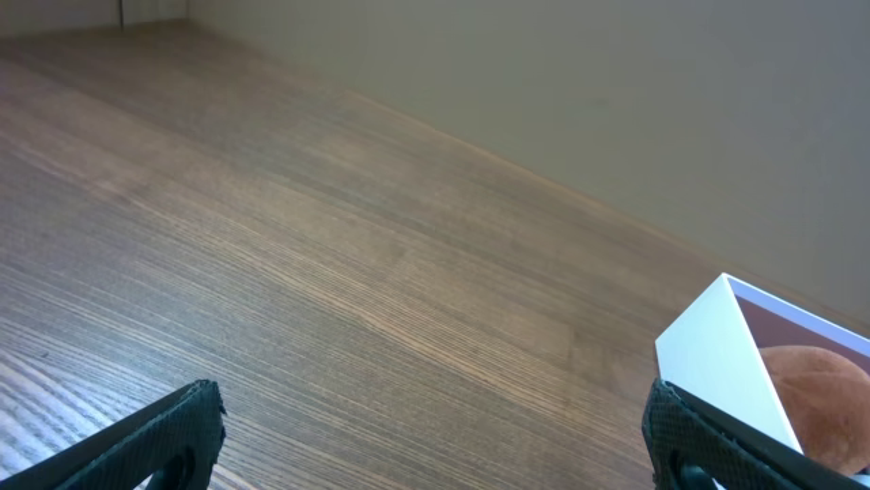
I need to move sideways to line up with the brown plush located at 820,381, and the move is 27 centimetres to the right.
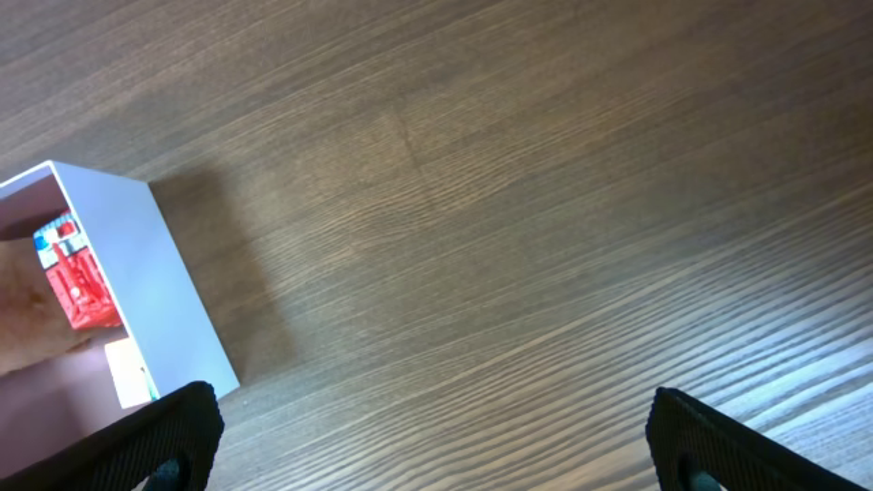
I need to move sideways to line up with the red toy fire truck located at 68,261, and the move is 25 centimetres to the left.
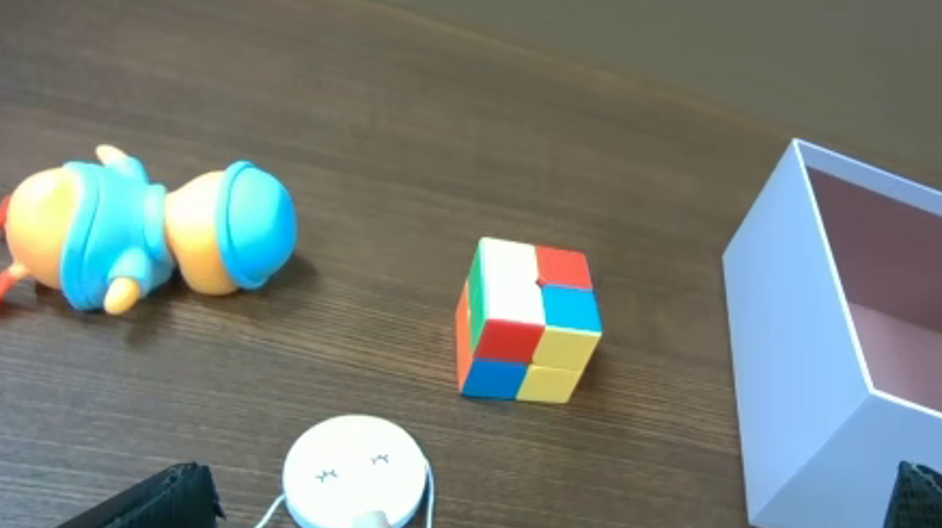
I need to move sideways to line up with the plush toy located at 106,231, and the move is 17 centimetres to the left.
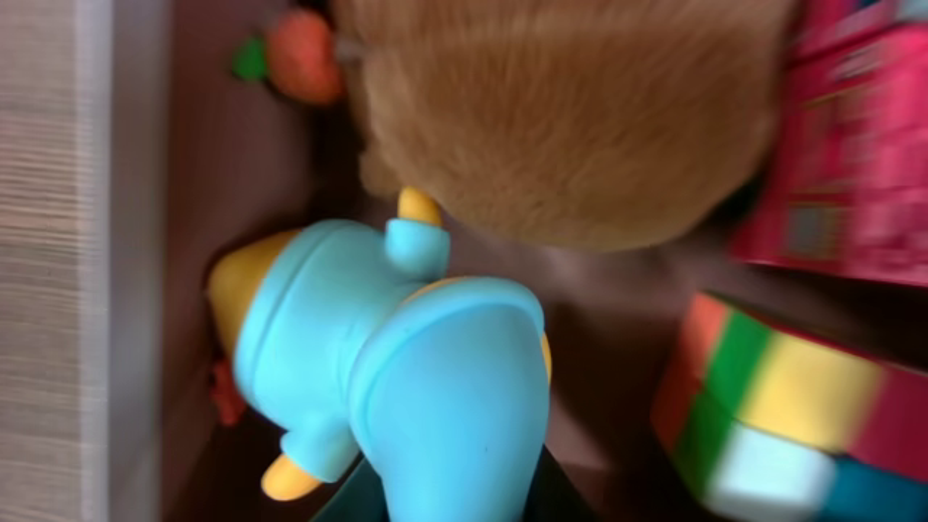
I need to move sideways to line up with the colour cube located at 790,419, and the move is 8 centimetres to the right.
